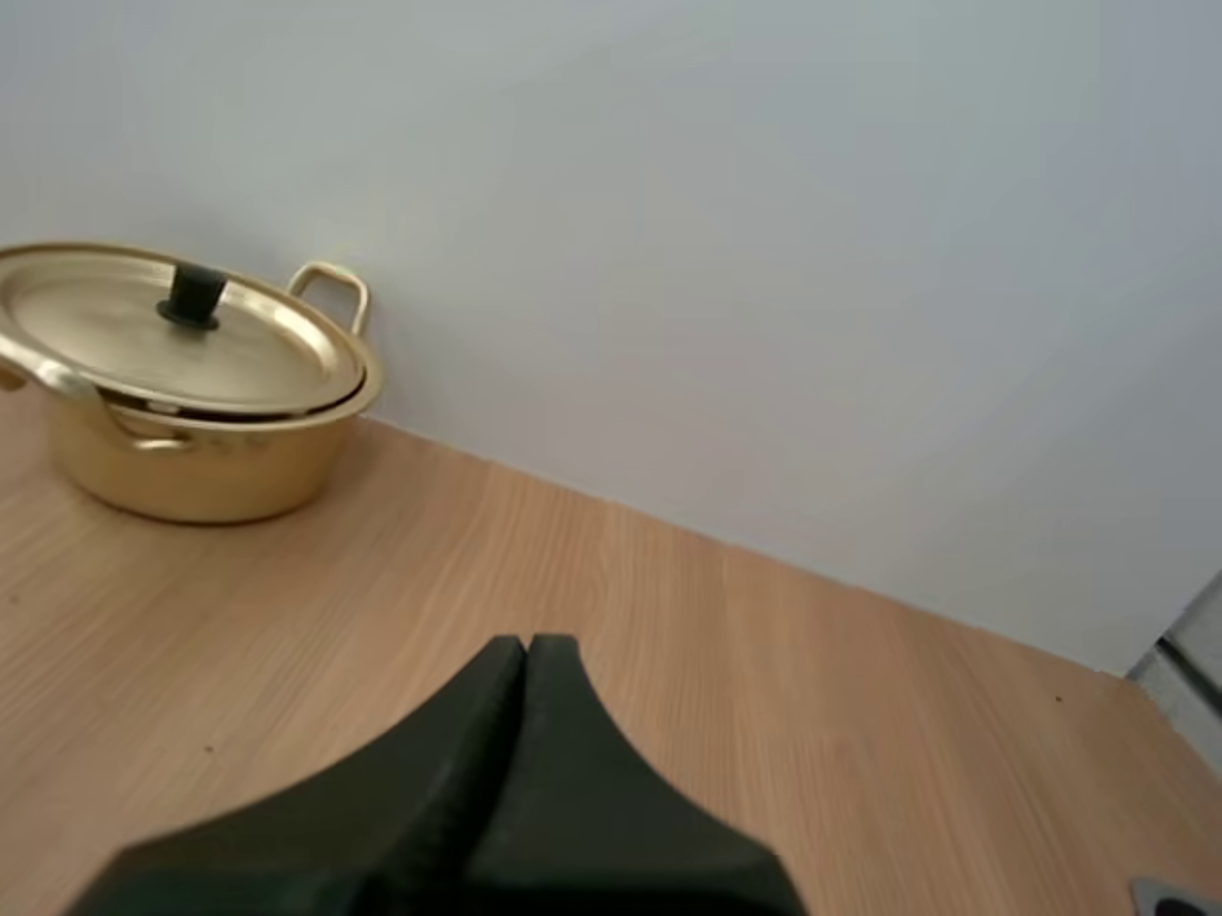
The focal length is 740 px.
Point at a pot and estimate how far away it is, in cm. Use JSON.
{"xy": [210, 395], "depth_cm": 31.3}
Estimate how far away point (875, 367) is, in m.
0.451
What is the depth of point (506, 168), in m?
0.418
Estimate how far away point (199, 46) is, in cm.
40.2
